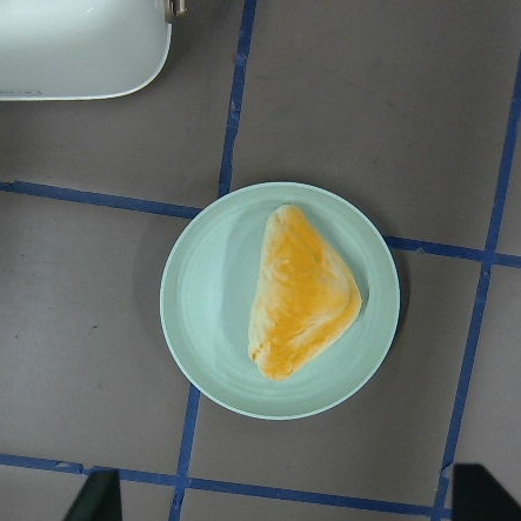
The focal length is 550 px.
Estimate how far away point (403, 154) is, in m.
0.47
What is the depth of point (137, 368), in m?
0.48
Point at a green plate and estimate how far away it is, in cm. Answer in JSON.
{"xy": [209, 278], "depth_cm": 46.7}
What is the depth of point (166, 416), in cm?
48.6
